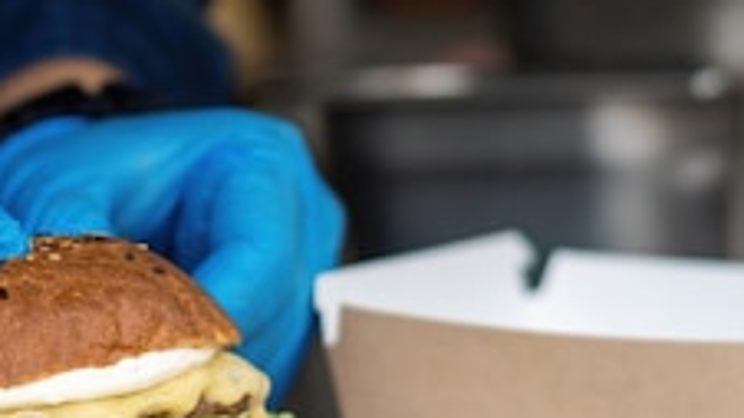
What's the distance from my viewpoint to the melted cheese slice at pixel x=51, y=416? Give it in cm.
Roughly 94.4 cm from the viewpoint.
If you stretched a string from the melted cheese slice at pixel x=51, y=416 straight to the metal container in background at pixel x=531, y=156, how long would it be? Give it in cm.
39.3 cm or so.
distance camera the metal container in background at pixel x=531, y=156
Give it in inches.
Around 51.0 in.
